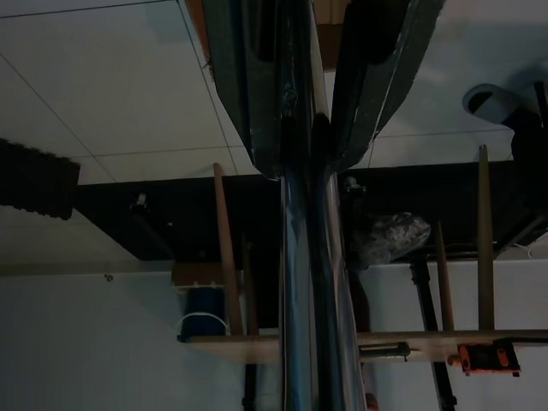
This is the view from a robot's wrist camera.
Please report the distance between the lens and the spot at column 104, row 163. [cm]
134.9 cm.
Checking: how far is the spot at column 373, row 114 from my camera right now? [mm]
77 mm.
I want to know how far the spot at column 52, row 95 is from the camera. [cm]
104.9 cm.
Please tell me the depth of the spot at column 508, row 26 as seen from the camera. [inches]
33.7 in.
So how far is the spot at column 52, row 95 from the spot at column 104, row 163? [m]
0.346 m.
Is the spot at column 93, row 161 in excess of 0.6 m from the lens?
Yes.
